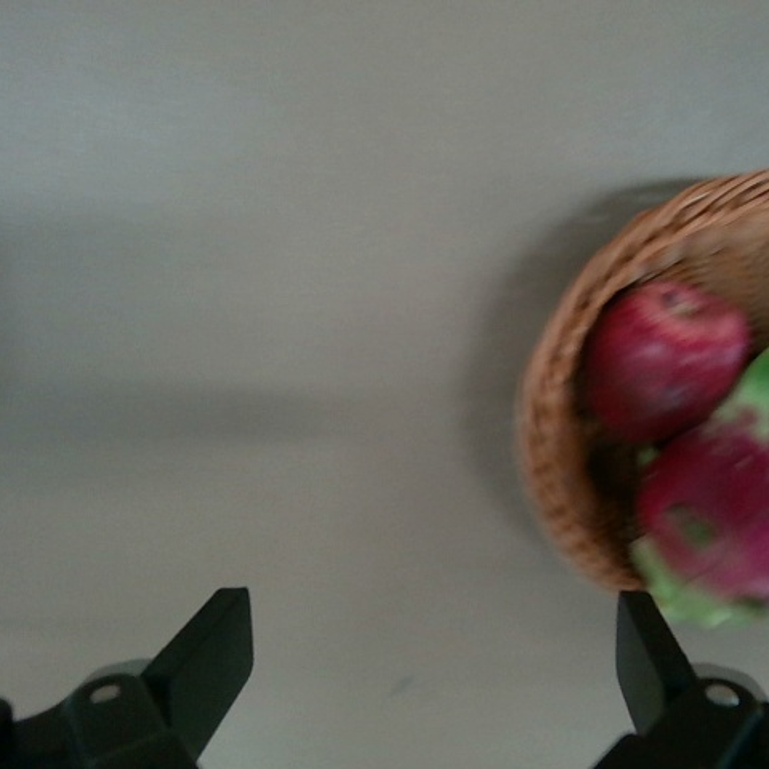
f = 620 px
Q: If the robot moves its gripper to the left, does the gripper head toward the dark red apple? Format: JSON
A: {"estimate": false}
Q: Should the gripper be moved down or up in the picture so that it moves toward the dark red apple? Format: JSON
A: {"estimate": "up"}
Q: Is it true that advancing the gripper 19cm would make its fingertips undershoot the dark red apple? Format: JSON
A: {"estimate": false}
